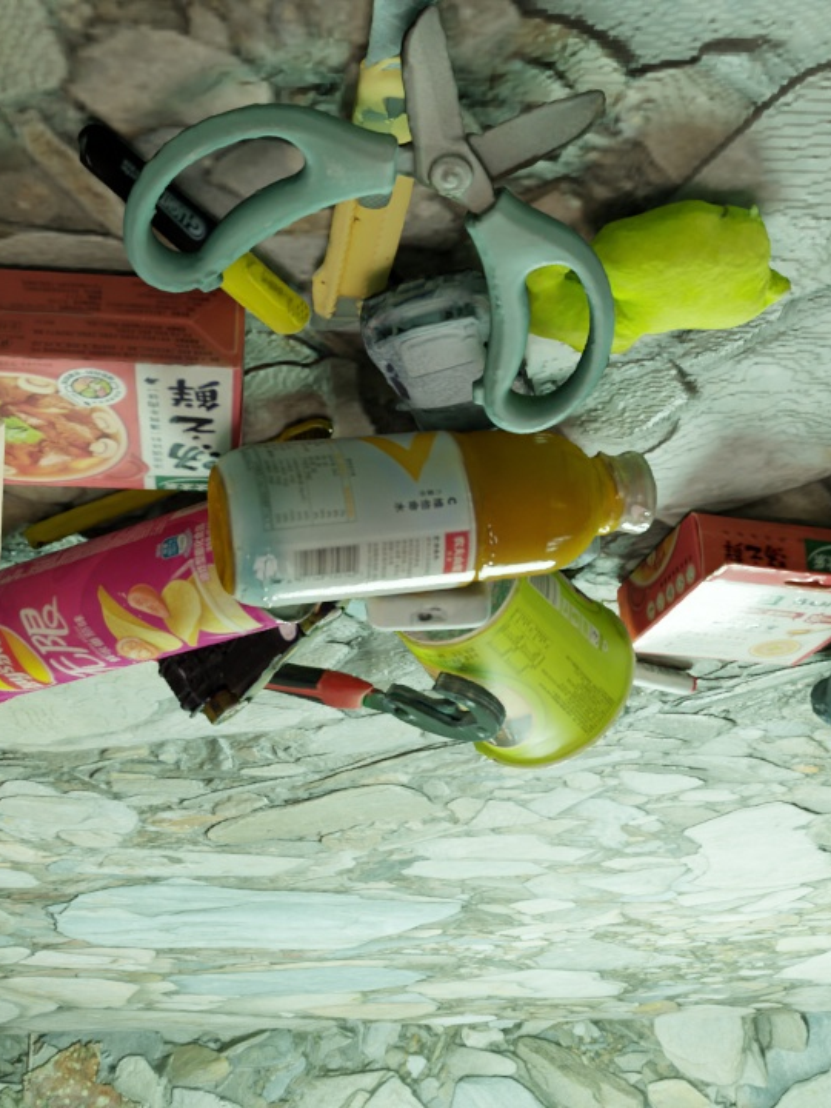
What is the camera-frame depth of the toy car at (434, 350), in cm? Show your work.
Edges: (427, 278), (427, 429)
True size parallel to the image plane ≈ 6.2 cm
Size in pixels = 429 − 278 = 151 px
Focal length ≈ 1410 px
Distance from the camera = focal length × true size ÷ size in pixels = 1410 × 6.2 ÷ 151 = 57.9 cm
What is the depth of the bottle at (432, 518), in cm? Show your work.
Edges: (211, 533), (653, 479)
True size parallel to the image plane ≈ 19.0 cm
Size in pixels = √((653 − 211)² + (533 − 479)²) = 445 px
Distance from the camera = focal length × true size ÷ size in pixels = 1410 × 19.0 ÷ 445 = 60.2 cm
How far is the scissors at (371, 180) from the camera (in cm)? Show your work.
Edges: (142, 170), (610, 362)
True size parallel to the image plane ≈ 17.6 cm
Size in pixels = √((610 − 142)² + (362 − 170)²) = 506 px
Distance from the camera = focal length × true size ÷ size in pixels = 1410 × 17.6 ÷ 506 = 49.0 cm
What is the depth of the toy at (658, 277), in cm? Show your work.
Edges: (529, 304), (770, 250)
True size parallel to the image plane ≈ 9.5 cm
Size in pixels = √((770 − 529)² + (304 − 250)²) = 247 px
Distance from the camera = focal length × true size ÷ size in pixels = 1410 × 9.5 ÷ 247 = 54.2 cm
